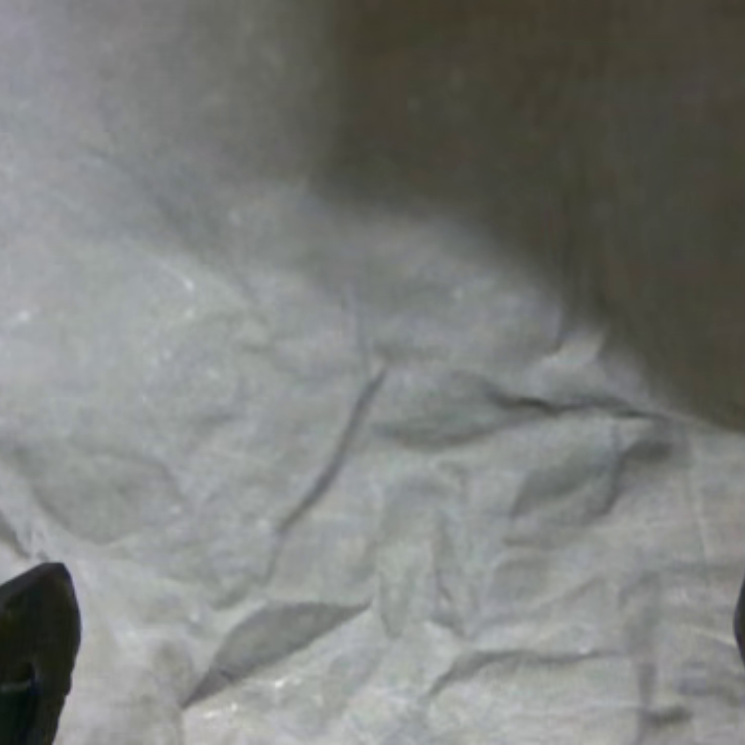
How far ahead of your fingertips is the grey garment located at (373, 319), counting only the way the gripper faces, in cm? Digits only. 8.4
